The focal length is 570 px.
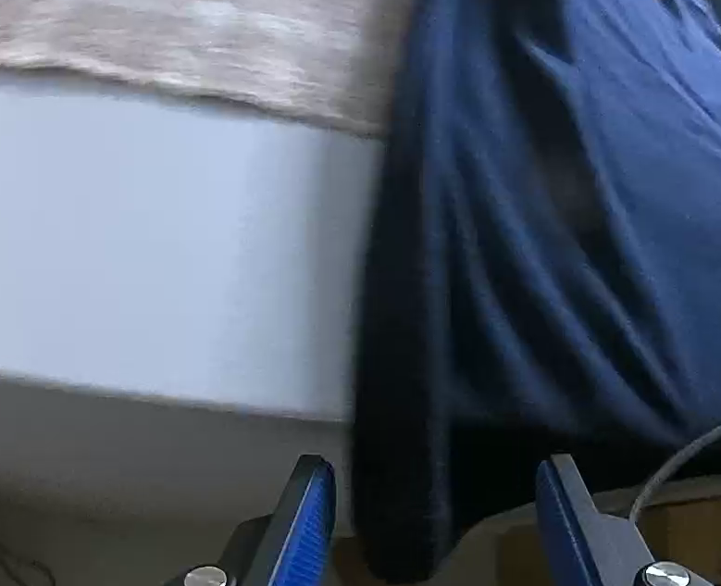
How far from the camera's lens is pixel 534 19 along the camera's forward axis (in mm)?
203

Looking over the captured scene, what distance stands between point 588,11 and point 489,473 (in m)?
0.213

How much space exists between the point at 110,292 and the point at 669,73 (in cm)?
25.7

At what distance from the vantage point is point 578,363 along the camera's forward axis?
152 mm

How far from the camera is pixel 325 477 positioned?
0.365 ft

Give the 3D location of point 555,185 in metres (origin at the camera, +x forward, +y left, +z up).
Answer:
(0.176, -0.063, 0.036)

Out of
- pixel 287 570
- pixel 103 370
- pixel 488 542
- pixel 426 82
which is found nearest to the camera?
pixel 287 570

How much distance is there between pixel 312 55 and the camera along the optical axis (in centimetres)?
16.1

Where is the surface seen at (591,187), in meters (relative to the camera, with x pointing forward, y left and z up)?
(0.181, -0.078, 0.037)

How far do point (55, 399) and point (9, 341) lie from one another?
0.063 ft

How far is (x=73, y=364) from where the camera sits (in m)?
0.113

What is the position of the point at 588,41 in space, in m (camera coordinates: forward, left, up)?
(0.218, -0.096, 0.112)

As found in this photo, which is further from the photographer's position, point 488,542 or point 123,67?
point 488,542

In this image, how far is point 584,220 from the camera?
0.175m

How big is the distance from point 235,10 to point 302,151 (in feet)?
0.179

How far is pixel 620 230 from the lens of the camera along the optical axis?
178 millimetres

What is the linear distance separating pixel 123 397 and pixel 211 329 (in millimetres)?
26

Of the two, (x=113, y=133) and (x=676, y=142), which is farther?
(x=676, y=142)

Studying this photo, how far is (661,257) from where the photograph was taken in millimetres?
180

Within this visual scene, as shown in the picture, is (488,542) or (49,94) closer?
(49,94)

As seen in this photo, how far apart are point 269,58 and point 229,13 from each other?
0.022 meters

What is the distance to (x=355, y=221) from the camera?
14.7cm

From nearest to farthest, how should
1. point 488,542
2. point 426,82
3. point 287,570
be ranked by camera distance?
point 287,570 < point 426,82 < point 488,542
